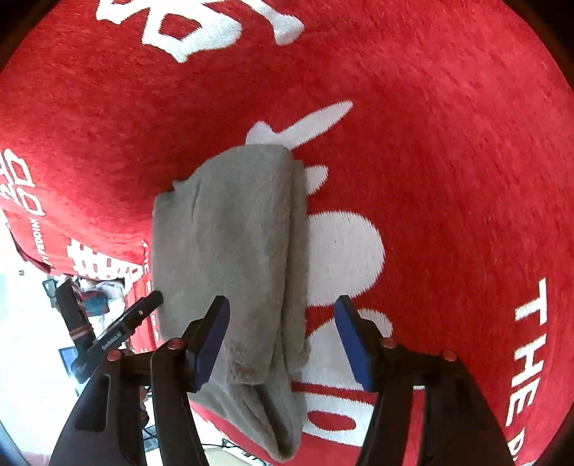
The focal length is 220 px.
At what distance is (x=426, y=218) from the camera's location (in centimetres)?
10.2

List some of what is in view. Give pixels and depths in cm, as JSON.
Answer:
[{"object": "large white lettering", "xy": [343, 251], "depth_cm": 13.3}, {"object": "red cloth", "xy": [448, 142], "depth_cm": 8.9}]

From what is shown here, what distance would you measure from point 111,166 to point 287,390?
0.291 m

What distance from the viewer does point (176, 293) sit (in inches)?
8.35

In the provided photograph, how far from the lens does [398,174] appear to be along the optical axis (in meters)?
0.111

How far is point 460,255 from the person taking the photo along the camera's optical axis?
0.293 feet

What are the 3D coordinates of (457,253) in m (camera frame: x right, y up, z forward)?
(0.092, -0.004, 0.091)

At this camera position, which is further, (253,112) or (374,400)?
(253,112)

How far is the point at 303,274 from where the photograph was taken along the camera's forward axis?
15.0cm

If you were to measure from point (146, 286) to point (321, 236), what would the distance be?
0.567 m

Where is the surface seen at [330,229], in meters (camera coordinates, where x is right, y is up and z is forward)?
(0.030, 0.010, 0.139)

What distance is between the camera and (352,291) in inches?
5.08

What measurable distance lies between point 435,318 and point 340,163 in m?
0.110

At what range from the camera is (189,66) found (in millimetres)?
116

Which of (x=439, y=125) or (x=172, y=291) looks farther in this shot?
(x=172, y=291)

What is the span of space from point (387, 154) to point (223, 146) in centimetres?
17.2

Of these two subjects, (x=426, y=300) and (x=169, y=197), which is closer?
(x=426, y=300)

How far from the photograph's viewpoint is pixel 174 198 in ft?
0.814
